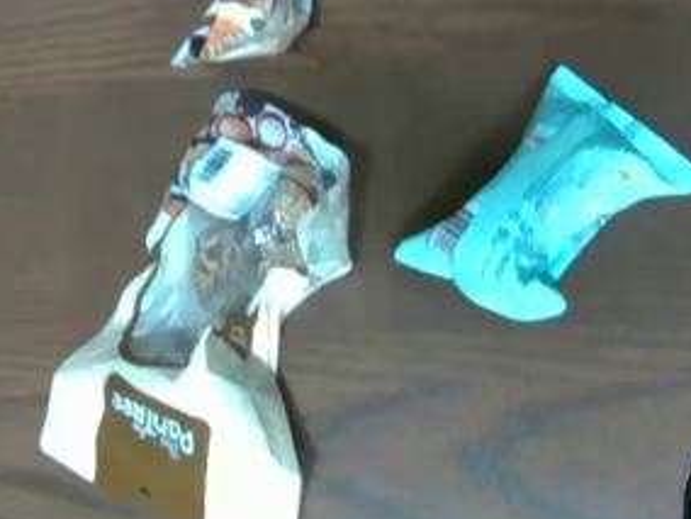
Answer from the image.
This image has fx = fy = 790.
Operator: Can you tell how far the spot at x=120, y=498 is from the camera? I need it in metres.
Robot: The z-distance from the camera to the spot at x=120, y=498 is 0.398 metres.
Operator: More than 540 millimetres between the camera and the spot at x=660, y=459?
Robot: No
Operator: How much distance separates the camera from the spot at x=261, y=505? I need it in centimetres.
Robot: The range from the camera to the spot at x=261, y=505 is 37.4 centimetres.
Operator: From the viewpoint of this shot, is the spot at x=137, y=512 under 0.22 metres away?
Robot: No
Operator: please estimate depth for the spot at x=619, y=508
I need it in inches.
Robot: The distance from the camera to the spot at x=619, y=508 is 14.8 inches.
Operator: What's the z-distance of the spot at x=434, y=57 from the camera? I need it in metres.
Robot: The spot at x=434, y=57 has a depth from the camera of 0.440 metres.
